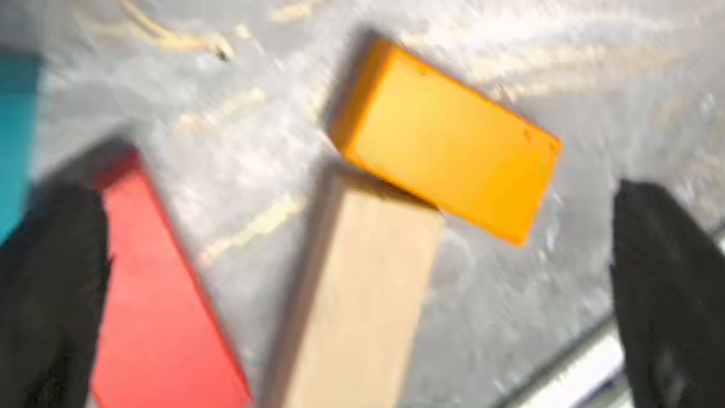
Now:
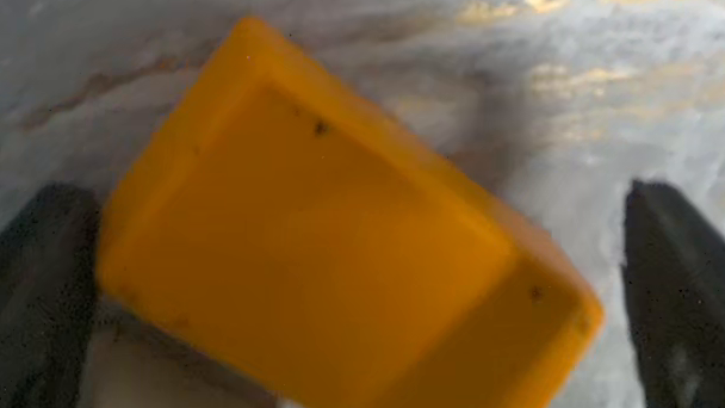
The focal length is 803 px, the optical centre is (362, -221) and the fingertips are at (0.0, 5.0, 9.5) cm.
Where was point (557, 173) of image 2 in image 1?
[575, 101]
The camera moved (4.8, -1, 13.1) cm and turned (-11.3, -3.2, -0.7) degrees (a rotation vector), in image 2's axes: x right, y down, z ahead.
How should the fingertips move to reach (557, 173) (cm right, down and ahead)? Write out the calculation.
Match in image 1: (575, 101)
Lens distortion: small
Corrected for the turn = (575, 101) rotated by (11.3, 3.2, 0.7) degrees = (607, -65)
Parallax in y = -65 − 173 = -238 px
Pixels from centre = -65 − (-221) = 156 px
Depth = (focal length × move down − pixels from centre × move ahead) ÷ parallax = (803 × (-1) − 156 × 13.1) ÷ (-238) = (-803 − 2043.6) ÷ (-238) = -2846.6 ÷ (-238) = 12.0 cm
Right of the camera ≈ 2.9 cm
Down from the camera ≈ 5.5 cm
Offset = (right, down, depth) − fingertips = (2.9, 5.5, 12.0) − (0.0, 5.0, 9.5) = (2.9, 0.5, 2.5) cm
Is that point where the fingertips would close? no
